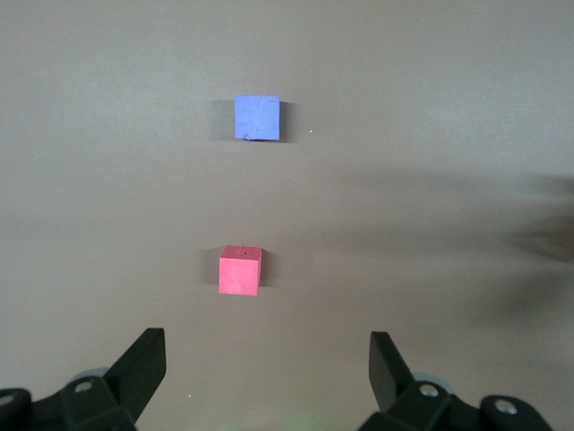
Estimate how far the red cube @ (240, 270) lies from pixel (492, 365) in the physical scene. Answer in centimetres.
Estimated: 50.2cm.

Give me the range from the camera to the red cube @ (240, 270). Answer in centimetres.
Looks like 53.5cm.

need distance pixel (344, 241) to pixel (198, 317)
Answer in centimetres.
Straight line: 29.1cm.

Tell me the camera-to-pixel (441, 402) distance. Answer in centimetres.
About 9.9cm.

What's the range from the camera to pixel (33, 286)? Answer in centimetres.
I'd say 60.1cm.

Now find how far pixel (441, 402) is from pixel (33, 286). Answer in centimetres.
About 70.5cm apart.

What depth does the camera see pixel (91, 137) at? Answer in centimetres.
That's 54.3cm.

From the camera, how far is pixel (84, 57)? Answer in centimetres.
That's 51.6cm.

